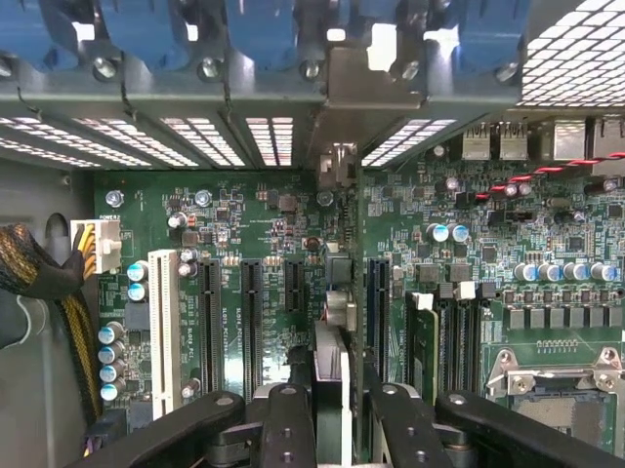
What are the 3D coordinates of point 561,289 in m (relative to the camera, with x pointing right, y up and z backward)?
(0.128, -0.026, -0.196)

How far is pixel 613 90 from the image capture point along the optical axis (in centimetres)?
13.5

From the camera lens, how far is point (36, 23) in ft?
0.207

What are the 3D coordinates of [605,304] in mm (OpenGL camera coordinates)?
(153, -34, -197)

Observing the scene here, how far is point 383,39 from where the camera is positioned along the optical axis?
7.8cm

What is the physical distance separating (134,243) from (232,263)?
0.157 feet

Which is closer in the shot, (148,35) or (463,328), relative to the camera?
(148,35)

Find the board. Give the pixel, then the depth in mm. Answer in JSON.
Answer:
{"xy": [255, 215], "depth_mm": 186}

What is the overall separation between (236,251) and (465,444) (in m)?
0.126

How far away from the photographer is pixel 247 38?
0.068 metres

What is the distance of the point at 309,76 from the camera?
79mm

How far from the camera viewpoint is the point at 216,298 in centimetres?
18.5

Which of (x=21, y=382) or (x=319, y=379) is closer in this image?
(x=319, y=379)

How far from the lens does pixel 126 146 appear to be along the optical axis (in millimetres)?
125

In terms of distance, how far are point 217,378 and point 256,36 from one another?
0.163 m

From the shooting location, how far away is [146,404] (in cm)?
18.4

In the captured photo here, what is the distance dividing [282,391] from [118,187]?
131mm

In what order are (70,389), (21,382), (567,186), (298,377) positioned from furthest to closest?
(567,186)
(70,389)
(21,382)
(298,377)
